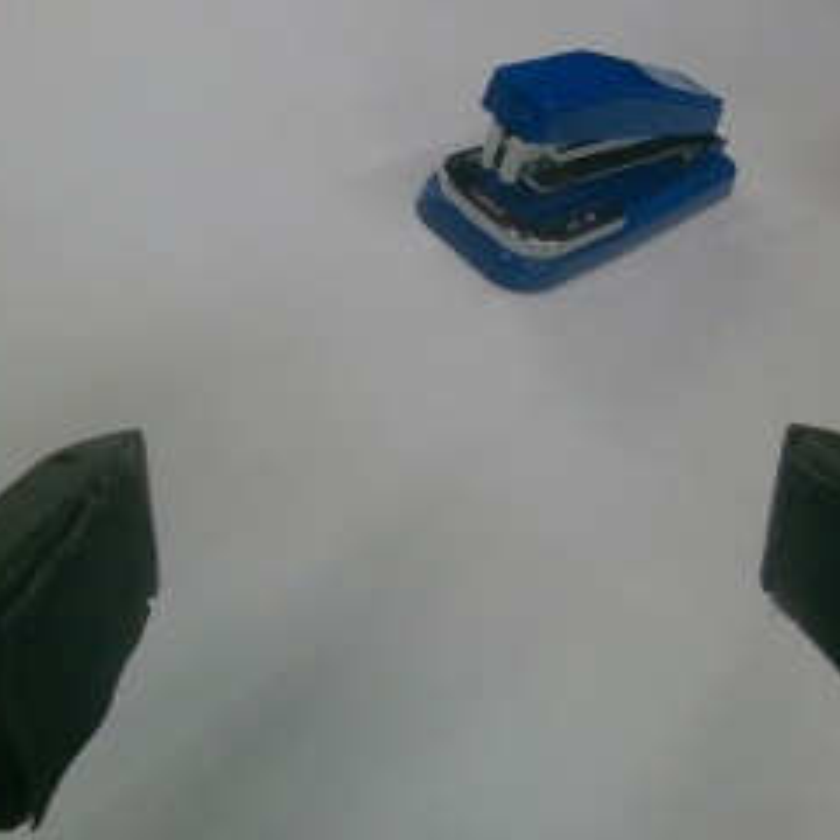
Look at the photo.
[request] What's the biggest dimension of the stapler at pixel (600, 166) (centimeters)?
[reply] 10.7
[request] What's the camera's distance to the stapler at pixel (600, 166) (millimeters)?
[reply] 249
